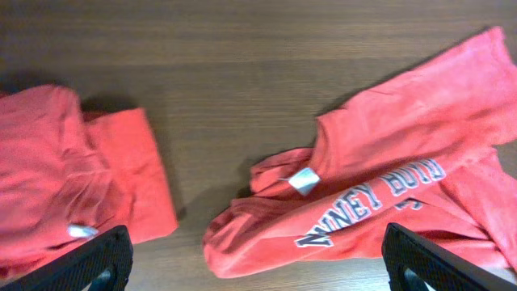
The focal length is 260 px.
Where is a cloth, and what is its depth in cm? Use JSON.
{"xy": [83, 174], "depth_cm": 32.2}
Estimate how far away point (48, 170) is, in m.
0.313
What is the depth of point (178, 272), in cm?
35.9
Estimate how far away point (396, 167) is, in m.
0.384
